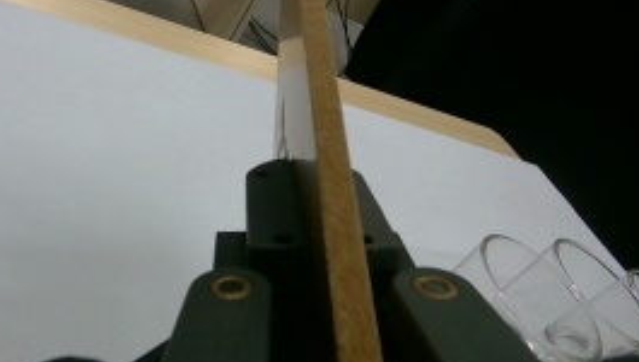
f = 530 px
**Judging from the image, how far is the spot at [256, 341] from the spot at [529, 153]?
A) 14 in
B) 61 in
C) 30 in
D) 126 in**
B

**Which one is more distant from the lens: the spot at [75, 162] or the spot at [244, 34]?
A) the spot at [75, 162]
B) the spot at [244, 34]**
B

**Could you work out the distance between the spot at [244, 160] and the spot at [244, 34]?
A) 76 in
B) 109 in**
A

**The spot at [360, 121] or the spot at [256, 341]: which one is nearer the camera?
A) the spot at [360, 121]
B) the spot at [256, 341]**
B

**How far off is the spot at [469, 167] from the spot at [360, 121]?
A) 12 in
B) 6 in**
B

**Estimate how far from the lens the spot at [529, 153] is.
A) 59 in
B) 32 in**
A

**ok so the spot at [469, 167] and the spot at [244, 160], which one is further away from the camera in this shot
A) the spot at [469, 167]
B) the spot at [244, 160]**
A

